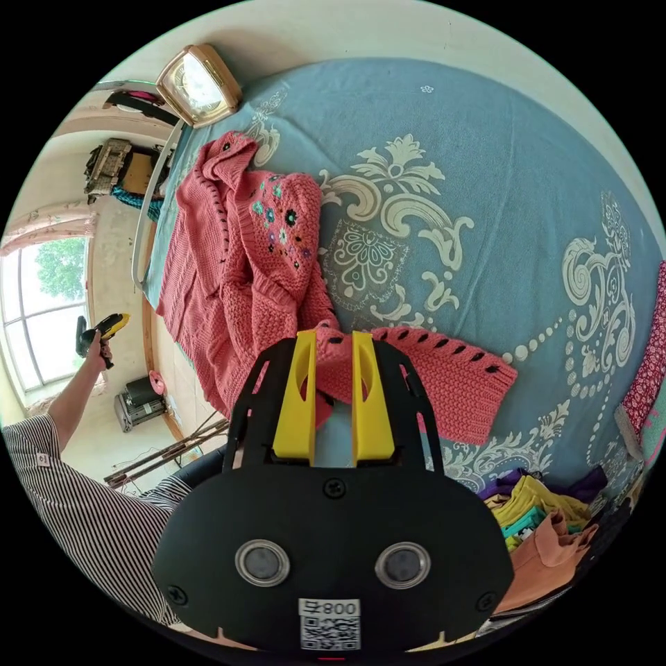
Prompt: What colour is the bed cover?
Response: Blue with a cream pattern

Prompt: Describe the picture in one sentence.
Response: A fisheye view shows a black and yellow gripper at a pink knitted garment on a patterned bed, with folded clothes nearby and a person in a striped top holding another gripper near a window.

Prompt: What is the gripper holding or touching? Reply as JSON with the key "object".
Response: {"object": "pink knitted garment"}

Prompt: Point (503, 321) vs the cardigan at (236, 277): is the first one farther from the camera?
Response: no

